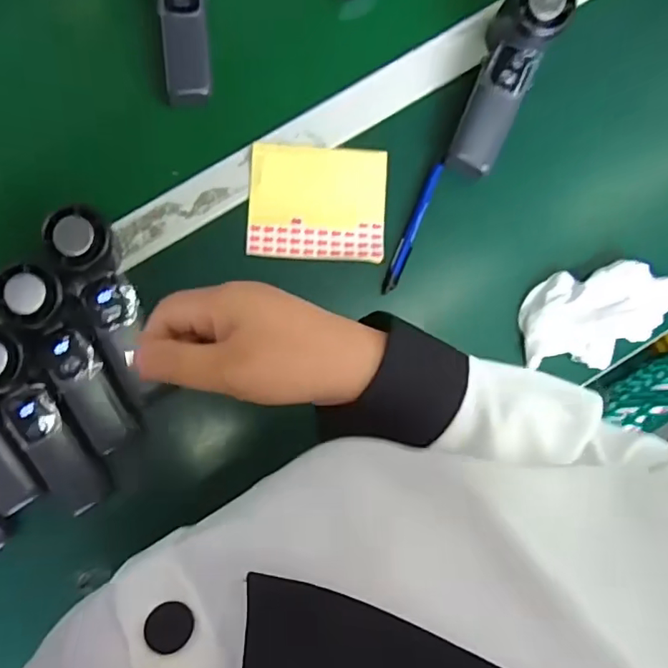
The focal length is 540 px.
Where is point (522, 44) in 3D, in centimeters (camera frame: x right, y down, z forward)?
(15.6, -24.7, 51.6)

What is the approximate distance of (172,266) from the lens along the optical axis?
0.464 meters

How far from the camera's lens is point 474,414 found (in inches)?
10.57

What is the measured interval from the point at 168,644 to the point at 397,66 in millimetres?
508

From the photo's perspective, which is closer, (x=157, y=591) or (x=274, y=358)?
(x=157, y=591)

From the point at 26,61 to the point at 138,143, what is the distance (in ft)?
0.485

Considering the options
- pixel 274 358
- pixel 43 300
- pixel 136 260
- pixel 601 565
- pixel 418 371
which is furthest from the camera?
pixel 136 260

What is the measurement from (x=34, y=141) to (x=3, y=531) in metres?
0.425

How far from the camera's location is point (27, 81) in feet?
1.914

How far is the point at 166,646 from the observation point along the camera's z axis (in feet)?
0.599

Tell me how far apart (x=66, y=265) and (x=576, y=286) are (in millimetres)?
430

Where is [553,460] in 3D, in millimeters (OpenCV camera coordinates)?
(102, 61, 272)

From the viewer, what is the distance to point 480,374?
0.280m

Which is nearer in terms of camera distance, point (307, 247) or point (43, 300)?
point (43, 300)

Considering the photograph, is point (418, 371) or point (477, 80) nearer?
point (418, 371)

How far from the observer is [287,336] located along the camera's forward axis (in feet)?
0.826

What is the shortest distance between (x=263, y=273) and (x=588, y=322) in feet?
0.932

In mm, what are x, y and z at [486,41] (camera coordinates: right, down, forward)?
(134, -267, 545)

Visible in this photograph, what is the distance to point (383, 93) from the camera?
1.705 feet

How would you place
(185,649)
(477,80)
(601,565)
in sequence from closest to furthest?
(601,565), (185,649), (477,80)

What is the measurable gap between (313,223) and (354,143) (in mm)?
85

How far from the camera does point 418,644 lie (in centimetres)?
15.6

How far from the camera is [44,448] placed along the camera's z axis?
40.4cm
